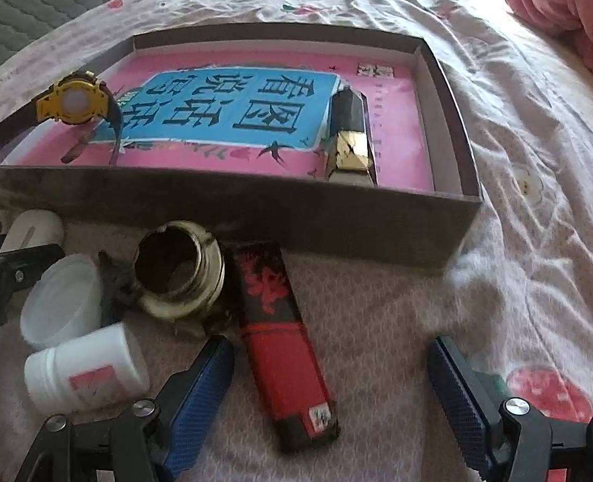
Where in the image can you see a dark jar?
(179, 269)

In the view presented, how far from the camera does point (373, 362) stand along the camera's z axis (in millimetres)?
112

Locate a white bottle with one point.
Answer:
(83, 374)

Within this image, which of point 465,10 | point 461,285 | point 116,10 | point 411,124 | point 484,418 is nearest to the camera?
point 484,418

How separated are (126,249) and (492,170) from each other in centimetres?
20.4

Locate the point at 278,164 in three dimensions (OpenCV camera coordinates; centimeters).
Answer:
(-0.9, -3.9, 16.5)

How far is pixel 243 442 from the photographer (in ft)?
0.319

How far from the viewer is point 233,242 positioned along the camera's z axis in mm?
145

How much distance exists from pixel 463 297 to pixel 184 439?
0.108m

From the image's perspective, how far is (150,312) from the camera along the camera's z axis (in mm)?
108

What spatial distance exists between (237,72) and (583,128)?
14.13 inches

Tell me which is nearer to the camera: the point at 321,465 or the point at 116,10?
the point at 321,465

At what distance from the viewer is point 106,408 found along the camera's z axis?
0.330 feet

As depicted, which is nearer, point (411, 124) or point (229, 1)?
point (411, 124)

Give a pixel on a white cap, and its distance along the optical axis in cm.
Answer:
(64, 310), 11.6 cm

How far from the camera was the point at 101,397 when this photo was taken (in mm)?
96

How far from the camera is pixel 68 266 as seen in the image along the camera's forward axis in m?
0.128

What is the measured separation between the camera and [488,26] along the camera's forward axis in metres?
0.332

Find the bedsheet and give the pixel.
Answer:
(527, 261)

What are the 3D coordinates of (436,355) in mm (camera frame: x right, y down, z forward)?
(47, 39, 99)

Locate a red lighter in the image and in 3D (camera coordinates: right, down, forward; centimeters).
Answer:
(286, 347), at (-0.4, 3.7, 11.2)

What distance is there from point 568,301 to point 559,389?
2.07 inches
